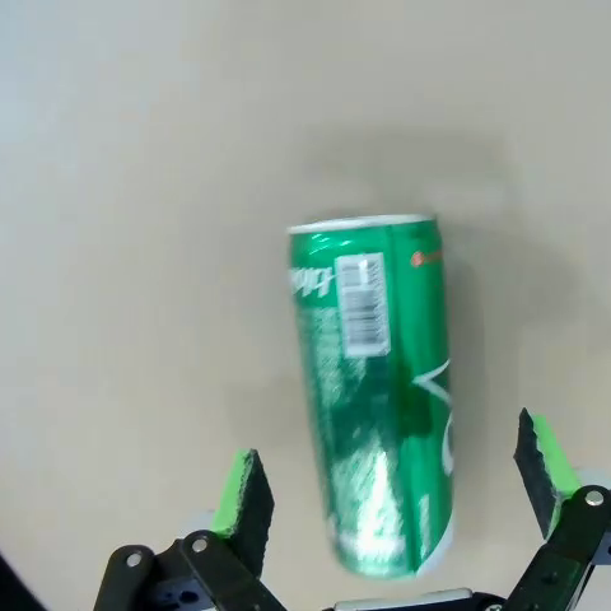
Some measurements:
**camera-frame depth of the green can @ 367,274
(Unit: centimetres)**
The depth is 13.2 centimetres.

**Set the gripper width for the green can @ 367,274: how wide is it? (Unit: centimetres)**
Just about 4.7 centimetres.

